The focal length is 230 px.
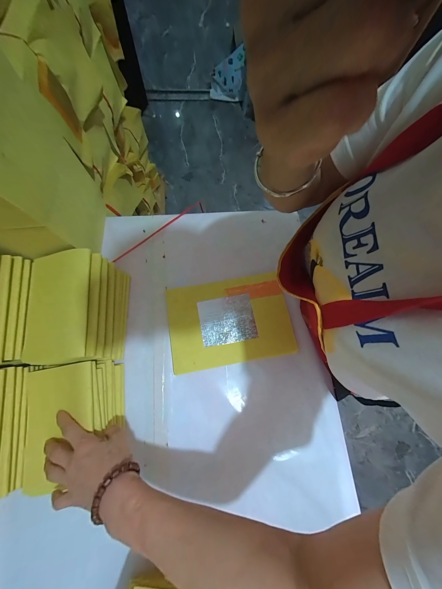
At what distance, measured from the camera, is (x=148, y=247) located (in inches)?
18.68

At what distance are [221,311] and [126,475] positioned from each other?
0.902ft

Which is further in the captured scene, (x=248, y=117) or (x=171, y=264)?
(x=248, y=117)

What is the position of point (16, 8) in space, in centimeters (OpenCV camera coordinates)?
(-35.5, -49.7, 39.8)

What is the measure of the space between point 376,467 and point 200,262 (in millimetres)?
1433

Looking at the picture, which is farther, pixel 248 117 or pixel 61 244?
pixel 248 117

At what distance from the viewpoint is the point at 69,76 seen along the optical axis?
56.9 cm

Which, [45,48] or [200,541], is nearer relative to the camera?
[200,541]

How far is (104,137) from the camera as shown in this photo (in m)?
0.61

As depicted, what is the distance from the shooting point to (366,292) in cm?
19.7

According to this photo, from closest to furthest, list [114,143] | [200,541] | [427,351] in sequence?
[427,351] < [200,541] < [114,143]

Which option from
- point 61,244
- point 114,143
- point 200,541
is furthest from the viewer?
point 114,143

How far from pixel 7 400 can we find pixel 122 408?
0.16 metres

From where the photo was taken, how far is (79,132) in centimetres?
48.0

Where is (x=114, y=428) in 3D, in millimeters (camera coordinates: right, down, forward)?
(-146, 183, 313)

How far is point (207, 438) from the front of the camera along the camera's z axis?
1.280 ft

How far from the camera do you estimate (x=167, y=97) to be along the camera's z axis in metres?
1.95

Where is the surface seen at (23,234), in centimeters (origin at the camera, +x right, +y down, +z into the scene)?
(-27.0, -8.2, 31.2)

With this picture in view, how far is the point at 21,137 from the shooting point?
368 mm

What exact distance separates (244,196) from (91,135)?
1223 millimetres

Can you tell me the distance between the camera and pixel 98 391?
344mm

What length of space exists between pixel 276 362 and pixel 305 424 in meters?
0.11

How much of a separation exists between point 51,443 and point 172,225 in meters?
0.41
